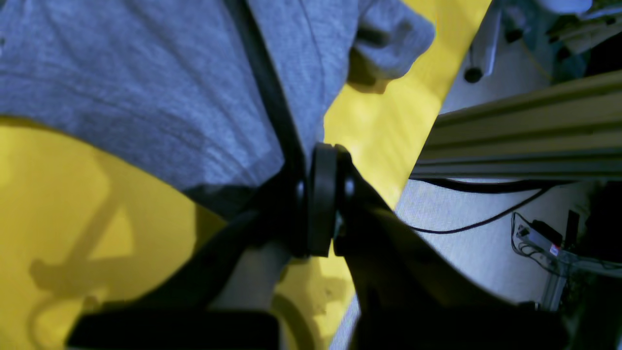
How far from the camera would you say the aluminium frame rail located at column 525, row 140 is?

21.2 centimeters

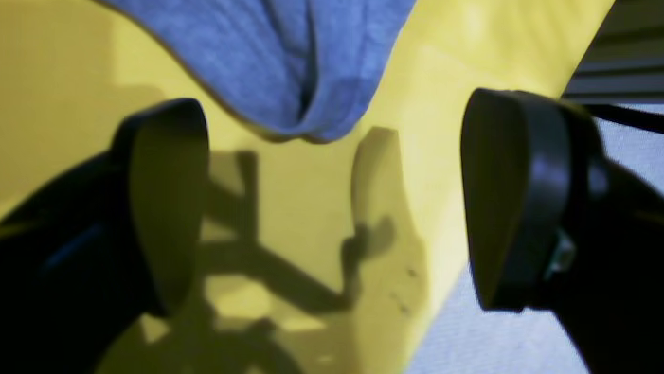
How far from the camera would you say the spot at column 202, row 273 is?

17.1 centimeters

